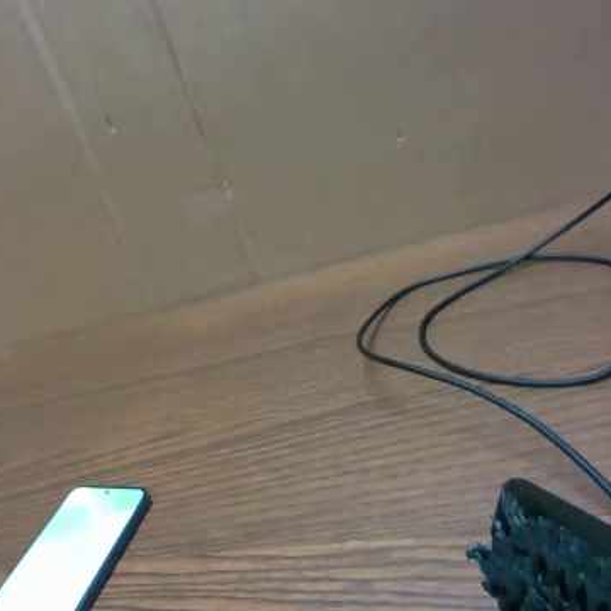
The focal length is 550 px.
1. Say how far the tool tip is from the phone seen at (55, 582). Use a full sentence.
Distance from the claw tips to the phone seen at (55, 582) is estimated at 0.305 metres.
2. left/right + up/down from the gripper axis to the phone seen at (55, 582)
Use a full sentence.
In gripper coordinates, pointing the fingers straight at the phone seen at (55, 582) calls for a shift of 0.110 metres left and 0.231 metres down.
